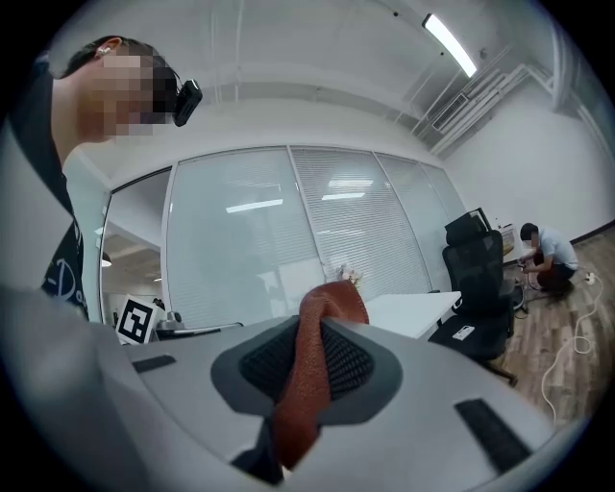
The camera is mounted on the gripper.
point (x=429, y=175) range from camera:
2.0 m
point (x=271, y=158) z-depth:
1.3 m
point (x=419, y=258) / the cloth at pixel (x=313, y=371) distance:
1.7 m
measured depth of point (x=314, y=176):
1.3 m
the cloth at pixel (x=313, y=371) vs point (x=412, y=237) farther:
point (x=412, y=237)
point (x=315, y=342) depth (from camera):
0.1 m
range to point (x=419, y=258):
1.3 m
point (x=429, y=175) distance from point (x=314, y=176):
2.3 m
